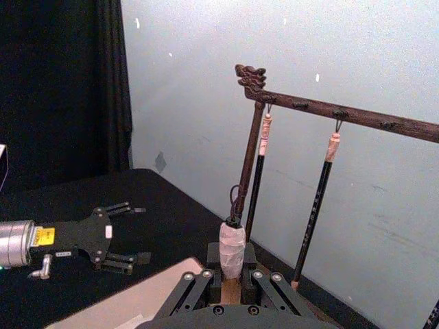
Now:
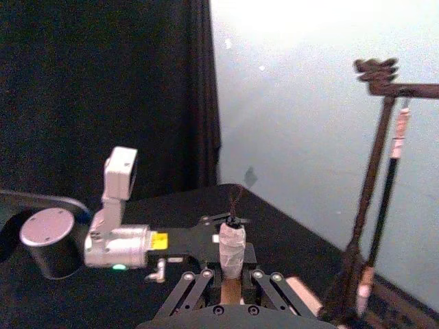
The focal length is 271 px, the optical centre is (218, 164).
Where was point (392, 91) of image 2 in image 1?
[260, 97]
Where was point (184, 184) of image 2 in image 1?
[92, 169]
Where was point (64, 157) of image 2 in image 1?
out of view
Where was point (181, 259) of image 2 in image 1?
[69, 253]
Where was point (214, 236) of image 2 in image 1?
[107, 227]
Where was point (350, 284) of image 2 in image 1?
hidden
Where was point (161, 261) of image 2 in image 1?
[47, 257]
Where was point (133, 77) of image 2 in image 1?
[25, 49]
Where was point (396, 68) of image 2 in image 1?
[265, 77]
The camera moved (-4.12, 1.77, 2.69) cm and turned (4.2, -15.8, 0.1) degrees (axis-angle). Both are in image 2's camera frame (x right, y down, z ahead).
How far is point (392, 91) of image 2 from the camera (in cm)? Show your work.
Match in image 1: (260, 97)
Lens distortion: small
With the camera's turn undone = (260, 97) rotated by (-4.2, 15.8, -0.1) degrees = (341, 113)
Parallax in x = 341 - 392 = -51 px
Pixels from centre = 341 - 218 = 123 px
Depth = (focal length * move right - pixels from centre * move ahead) / parallax = (271 * (-4.12) - 123 * 2.69) / (-51) = (-1116.52 - 330.87) / (-51) = -1447.39 / (-51) = 28.4 cm
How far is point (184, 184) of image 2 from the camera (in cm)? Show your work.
Match in image 1: (92, 169)
Lens distortion: small
With the camera's turn undone = (92, 169) rotated by (-4.2, 15.8, -0.1) degrees = (174, 188)
Parallax in x = 174 - 184 = -10 px
Pixels from centre = 174 - 218 = -44 px
Depth = (focal length * move right - pixels from centre * move ahead) / parallax = (271 * (-4.12) - (-44) * 2.69) / (-10) = (-1116.52 - (-118.36)) / (-10) = -998.16 / (-10) = 99.8 cm
